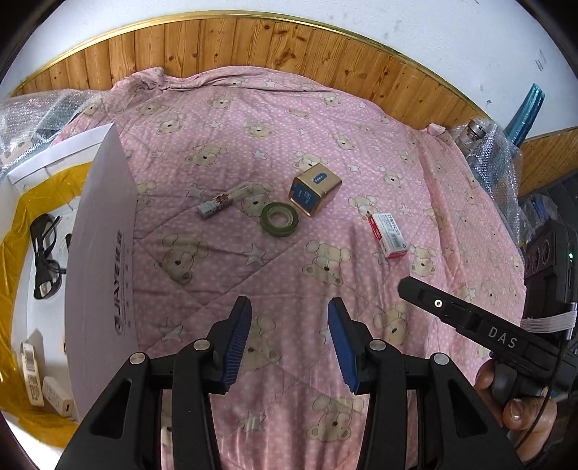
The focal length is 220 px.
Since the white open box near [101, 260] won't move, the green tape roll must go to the left in the image to meet it.
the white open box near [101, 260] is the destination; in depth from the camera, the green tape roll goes closer
